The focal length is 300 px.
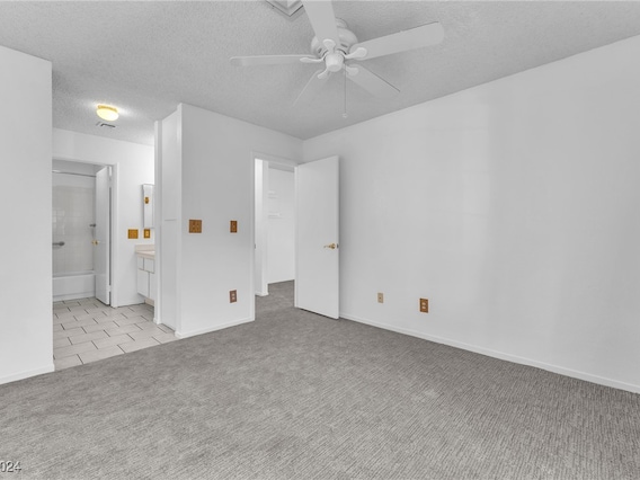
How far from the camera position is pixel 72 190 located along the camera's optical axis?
196 inches

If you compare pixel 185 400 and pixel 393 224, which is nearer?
pixel 185 400

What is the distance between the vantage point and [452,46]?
2085 millimetres

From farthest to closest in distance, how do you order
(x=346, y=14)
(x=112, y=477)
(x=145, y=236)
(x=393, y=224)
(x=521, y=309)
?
(x=145, y=236) → (x=393, y=224) → (x=521, y=309) → (x=346, y=14) → (x=112, y=477)

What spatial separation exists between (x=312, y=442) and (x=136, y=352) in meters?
1.96

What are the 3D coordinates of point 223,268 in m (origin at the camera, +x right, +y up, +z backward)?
(-1.06, -0.32, -3.35)

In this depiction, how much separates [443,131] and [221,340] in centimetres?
293

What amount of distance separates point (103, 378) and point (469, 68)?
11.8 ft

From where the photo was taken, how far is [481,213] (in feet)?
8.77

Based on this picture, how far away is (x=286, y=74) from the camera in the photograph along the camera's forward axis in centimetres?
246

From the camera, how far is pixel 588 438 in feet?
5.15

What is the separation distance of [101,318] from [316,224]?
9.42 ft

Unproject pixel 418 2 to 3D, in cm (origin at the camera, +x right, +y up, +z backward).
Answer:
(54, 130, -166)

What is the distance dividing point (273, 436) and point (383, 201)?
2487 millimetres

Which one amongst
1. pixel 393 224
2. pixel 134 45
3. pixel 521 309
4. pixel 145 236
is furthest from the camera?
pixel 145 236

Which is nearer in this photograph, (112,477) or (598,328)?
(112,477)

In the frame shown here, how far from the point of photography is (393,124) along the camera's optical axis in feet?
10.7

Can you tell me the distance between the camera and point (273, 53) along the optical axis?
6.99ft

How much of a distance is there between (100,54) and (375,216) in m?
2.76

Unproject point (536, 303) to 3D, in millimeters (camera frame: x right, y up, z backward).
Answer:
(1705, -501, -2396)

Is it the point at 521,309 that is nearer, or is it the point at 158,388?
the point at 158,388

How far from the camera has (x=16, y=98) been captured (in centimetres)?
214

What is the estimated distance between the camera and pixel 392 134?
3.27m
